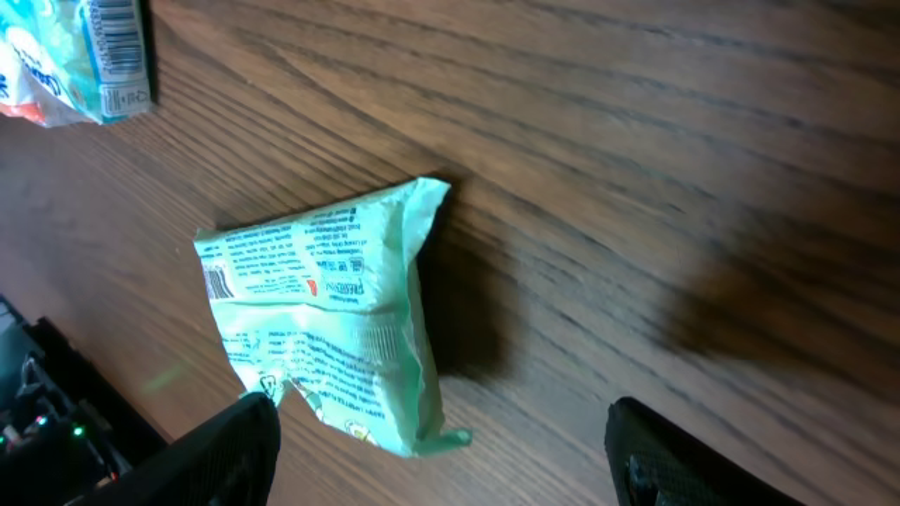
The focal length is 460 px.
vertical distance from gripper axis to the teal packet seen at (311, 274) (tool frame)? 11 millimeters up
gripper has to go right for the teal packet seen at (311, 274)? No
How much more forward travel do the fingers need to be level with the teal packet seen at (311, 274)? 43 millimeters
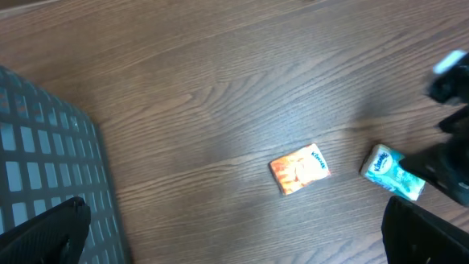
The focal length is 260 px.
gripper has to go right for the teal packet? Yes
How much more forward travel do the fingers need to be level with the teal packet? 226 millimeters
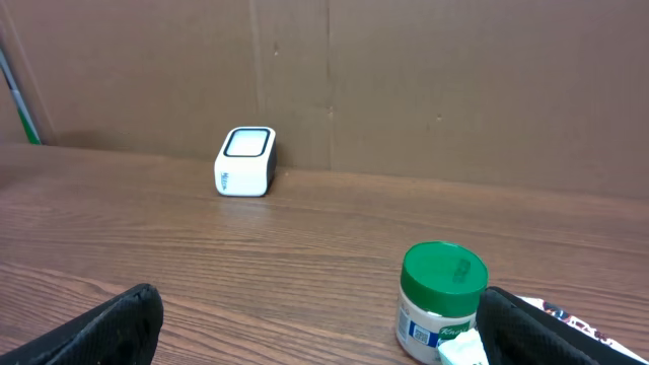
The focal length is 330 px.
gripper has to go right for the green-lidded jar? Yes
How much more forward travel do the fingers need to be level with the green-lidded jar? 131 millimeters
